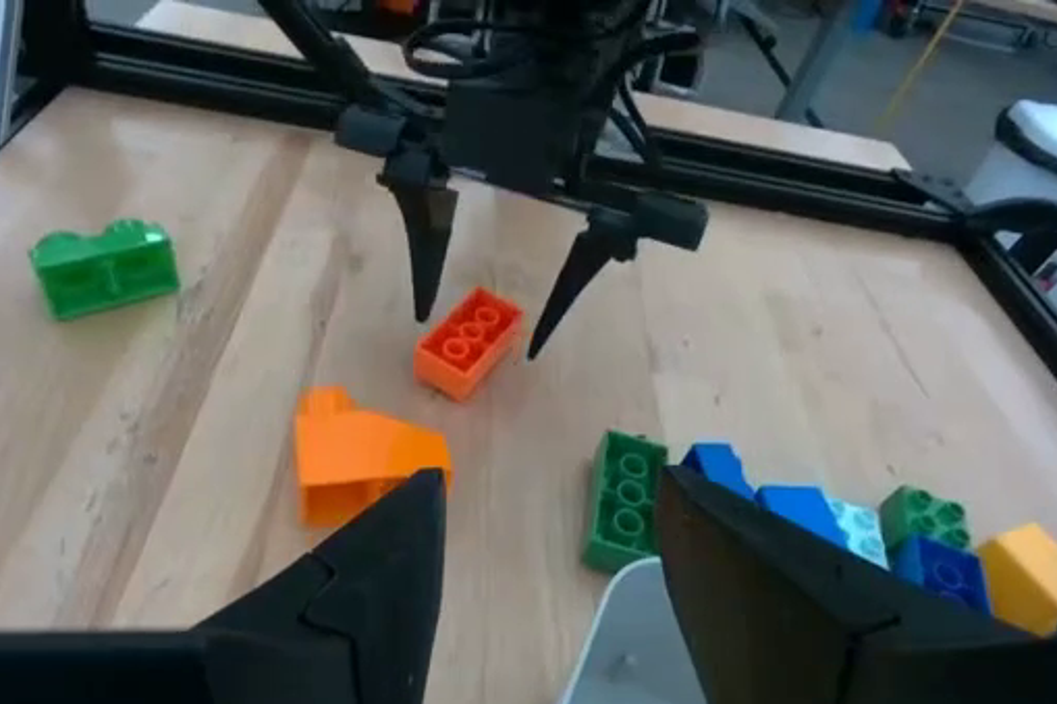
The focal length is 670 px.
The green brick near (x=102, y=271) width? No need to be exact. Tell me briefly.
Roughly 37 millimeters.
